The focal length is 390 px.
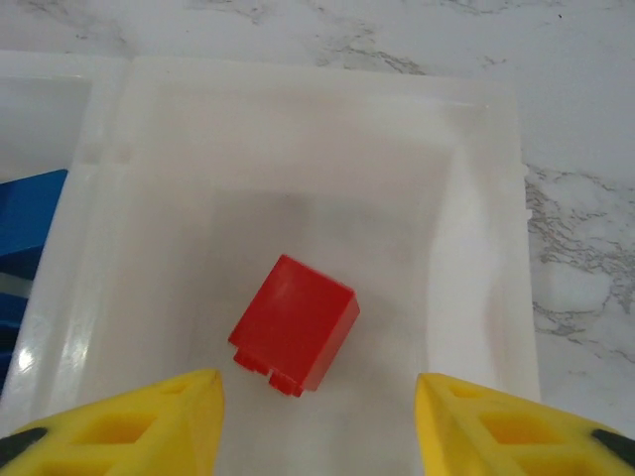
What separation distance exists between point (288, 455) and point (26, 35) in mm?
267

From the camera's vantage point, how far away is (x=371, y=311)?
0.176 meters

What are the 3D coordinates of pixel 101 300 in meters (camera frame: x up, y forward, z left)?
(-0.015, 0.099, 0.055)

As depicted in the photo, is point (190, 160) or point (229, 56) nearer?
point (190, 160)

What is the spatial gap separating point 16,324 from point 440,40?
0.802 ft

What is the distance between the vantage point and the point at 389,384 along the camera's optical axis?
0.167m

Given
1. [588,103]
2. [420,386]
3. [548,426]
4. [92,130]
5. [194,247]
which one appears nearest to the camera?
[548,426]

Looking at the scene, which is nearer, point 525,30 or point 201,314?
point 201,314

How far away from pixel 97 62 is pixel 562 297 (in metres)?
0.209

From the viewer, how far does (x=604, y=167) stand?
7.89 inches

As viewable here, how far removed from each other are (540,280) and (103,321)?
180mm

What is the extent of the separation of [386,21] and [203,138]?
15.5cm

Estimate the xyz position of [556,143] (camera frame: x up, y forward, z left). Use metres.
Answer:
(0.052, 0.204, -0.126)

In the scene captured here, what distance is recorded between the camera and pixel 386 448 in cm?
15.9

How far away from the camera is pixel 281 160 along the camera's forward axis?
5.85 inches

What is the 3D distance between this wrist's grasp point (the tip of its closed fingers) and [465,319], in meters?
0.057

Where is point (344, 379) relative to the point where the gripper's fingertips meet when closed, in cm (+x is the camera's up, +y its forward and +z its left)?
(-2.3, 7.4, -1.1)

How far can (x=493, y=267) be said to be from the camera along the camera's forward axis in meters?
0.111

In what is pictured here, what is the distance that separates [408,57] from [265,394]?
193 millimetres

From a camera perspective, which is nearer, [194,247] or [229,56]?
[194,247]

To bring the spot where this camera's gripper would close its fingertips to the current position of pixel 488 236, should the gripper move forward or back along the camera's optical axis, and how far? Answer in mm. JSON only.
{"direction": "forward", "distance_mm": 22}

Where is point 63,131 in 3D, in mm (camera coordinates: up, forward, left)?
(40, 140, 92)

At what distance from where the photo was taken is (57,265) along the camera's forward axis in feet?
0.333

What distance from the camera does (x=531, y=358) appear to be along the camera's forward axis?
0.098 m

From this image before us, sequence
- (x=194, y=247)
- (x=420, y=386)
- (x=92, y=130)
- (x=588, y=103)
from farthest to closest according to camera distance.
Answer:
(x=588, y=103)
(x=194, y=247)
(x=92, y=130)
(x=420, y=386)

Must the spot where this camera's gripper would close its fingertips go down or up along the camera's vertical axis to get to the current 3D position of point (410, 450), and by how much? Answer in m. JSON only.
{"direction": "down", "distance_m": 0.050}

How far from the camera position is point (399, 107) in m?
0.124
